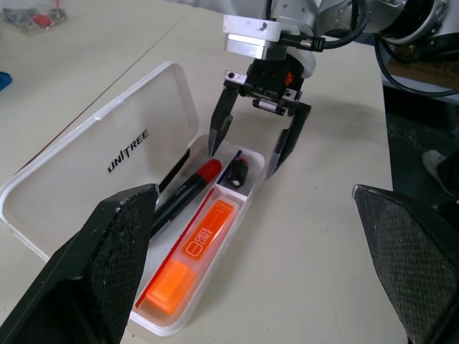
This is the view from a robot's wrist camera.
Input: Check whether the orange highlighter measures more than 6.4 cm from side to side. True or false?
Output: False
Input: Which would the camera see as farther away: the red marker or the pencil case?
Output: The red marker
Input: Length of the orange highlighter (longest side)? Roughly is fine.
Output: Roughly 12 cm
